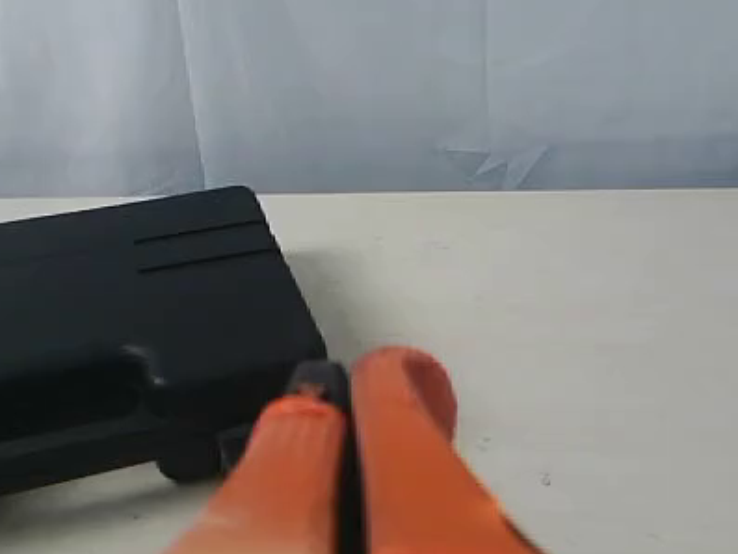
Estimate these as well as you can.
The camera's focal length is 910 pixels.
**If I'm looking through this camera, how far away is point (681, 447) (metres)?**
Looks like 0.434 metres.

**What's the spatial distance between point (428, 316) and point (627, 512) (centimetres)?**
approx 17.2 centimetres

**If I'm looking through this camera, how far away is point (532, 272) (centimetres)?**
Roughly 57.9 centimetres.

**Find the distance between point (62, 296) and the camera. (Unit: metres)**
Its depth is about 0.459 metres.

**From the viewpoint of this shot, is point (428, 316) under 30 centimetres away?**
nope

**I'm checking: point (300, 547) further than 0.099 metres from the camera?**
nope

